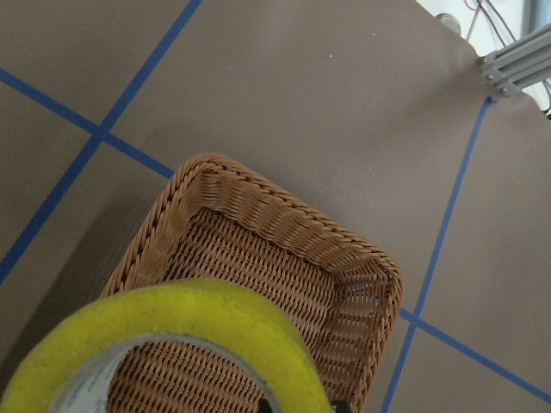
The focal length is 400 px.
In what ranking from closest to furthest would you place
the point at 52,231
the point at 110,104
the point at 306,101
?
the point at 52,231, the point at 110,104, the point at 306,101

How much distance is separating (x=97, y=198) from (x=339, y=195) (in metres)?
0.255

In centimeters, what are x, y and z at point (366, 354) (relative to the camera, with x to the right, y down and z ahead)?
(8.4, 13.6, 37.2)

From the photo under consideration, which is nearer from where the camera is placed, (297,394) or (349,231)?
(297,394)

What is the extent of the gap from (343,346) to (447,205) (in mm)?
249

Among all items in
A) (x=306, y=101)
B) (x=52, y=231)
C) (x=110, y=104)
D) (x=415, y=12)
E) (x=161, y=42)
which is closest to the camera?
(x=52, y=231)

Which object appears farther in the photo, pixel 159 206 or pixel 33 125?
pixel 33 125

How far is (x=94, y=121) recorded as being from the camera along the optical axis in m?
0.369

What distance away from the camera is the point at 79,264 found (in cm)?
34.7

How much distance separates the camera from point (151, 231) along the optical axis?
31.0 cm

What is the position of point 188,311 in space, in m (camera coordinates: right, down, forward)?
(-0.030, 0.036, 0.140)

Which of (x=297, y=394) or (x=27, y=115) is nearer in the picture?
(x=297, y=394)

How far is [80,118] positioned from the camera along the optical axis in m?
0.365

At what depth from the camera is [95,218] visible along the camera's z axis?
0.357 meters

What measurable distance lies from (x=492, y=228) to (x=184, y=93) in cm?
44.2

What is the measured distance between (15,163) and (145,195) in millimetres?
110

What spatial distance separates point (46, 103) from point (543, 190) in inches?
26.04

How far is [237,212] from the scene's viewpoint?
15.09 inches

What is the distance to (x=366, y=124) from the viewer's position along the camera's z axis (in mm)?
490

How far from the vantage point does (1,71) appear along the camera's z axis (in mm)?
345

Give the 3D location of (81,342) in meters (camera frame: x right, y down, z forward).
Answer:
(-0.064, 0.044, 0.132)

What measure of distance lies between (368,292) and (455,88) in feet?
1.109

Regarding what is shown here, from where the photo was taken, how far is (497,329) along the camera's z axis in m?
0.528
